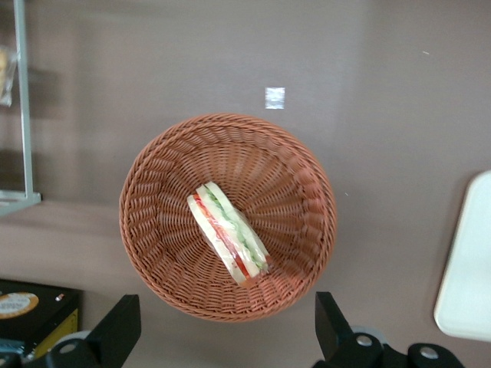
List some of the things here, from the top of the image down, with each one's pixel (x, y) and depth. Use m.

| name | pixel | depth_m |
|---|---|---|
| silver square sticker | [275, 96] | 0.426 |
| brown wicker basket | [285, 193] | 0.435 |
| light gray metal rack | [11, 202] | 0.446 |
| wrapped sandwich | [229, 233] | 0.370 |
| white plastic tray | [462, 308] | 0.469 |
| black and yellow box | [34, 317] | 0.403 |

